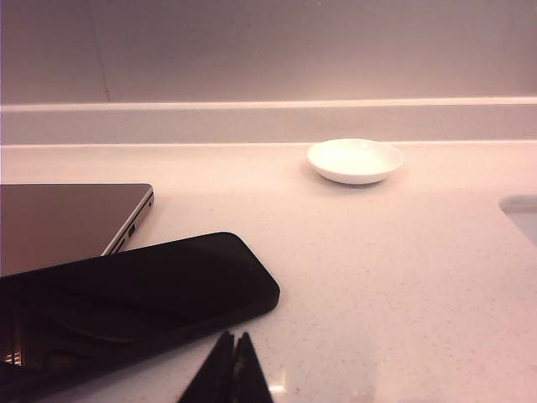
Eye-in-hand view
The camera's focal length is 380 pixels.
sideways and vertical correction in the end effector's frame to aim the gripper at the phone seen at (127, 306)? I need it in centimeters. 7.8 to the left / 8.7 down
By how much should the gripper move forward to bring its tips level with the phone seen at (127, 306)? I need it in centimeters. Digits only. 9.3
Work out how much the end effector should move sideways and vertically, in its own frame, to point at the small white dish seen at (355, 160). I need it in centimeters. 9.6 to the right / 10.9 down
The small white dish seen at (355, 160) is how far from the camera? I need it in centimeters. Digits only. 43.9
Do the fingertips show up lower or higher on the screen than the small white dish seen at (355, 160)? lower
